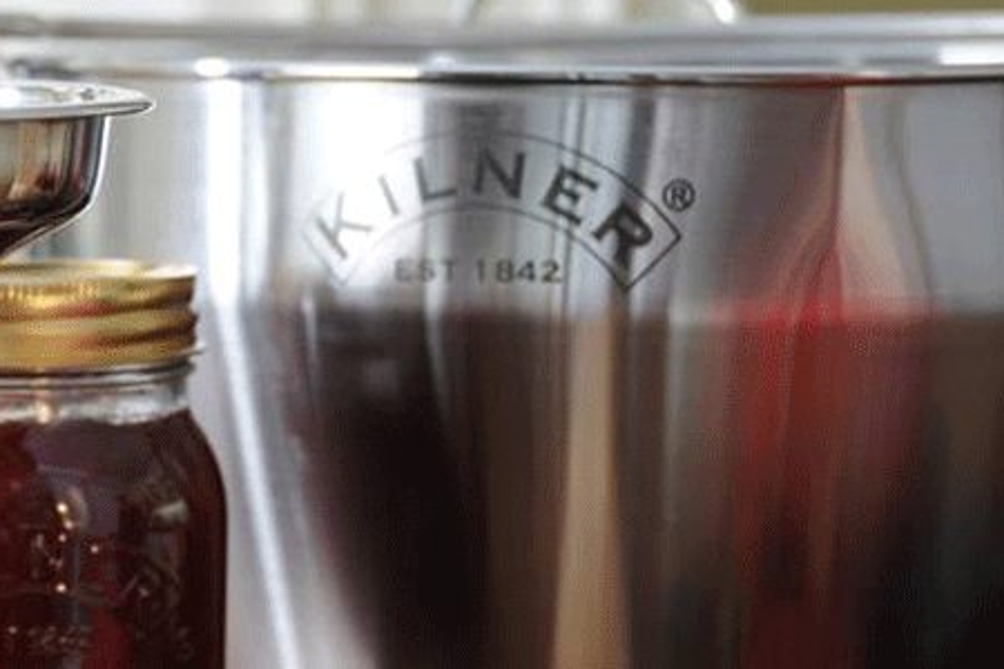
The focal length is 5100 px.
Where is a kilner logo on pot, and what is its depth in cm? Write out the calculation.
Pixel: (496, 195)
Edge pixels: (324, 195), (665, 210)
Span in the image = sqrt((665 - 324)**2 + (210 - 195)**2) = 341 px
Actual span ~ 7.5 cm
Distance = focal length * actual span / span in the image = 5100 * 7.5 / 341 = 112.2 cm
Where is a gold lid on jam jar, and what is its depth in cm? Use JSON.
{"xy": [61, 317], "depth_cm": 106.6}
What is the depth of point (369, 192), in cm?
114.0
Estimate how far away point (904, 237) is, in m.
1.12
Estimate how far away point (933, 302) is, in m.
1.12
